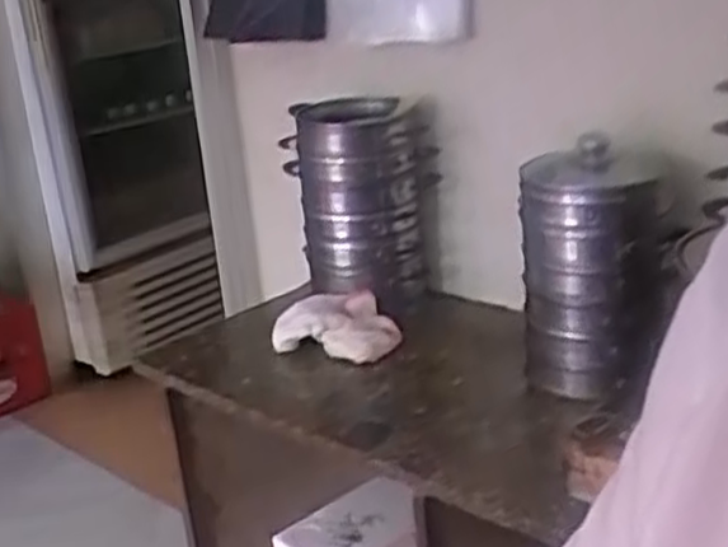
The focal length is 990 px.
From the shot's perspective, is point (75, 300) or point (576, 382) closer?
point (576, 382)

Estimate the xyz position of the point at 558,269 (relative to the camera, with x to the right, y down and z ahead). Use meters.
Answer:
(0.233, -0.005, 1.195)

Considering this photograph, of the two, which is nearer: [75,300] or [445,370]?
[445,370]

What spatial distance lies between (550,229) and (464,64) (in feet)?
1.123

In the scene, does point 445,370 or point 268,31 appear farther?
point 268,31

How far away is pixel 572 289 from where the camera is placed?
117.9cm

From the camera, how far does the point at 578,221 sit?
1.133 meters

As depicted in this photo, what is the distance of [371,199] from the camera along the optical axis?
1416 mm

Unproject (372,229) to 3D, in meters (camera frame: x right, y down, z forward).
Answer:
(0.013, -0.063, 1.428)

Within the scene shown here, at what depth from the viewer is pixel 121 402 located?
2365mm

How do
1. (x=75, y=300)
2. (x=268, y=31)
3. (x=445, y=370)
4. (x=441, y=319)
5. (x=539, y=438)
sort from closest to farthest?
1. (x=539, y=438)
2. (x=445, y=370)
3. (x=441, y=319)
4. (x=268, y=31)
5. (x=75, y=300)

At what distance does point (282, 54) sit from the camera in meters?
1.679

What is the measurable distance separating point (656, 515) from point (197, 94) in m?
1.656

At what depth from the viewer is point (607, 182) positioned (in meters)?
1.150

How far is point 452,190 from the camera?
1475 millimetres

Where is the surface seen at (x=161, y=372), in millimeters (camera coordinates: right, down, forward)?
(-277, 135, 1345)

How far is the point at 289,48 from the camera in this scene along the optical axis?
1.631 metres

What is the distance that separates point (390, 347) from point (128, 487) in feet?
3.074

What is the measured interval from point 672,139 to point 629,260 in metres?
0.149

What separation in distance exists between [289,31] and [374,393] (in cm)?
69.6

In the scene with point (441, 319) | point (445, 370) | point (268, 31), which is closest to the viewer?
point (445, 370)

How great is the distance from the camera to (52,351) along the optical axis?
7.816 ft

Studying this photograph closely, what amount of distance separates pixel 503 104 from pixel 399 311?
0.333 metres
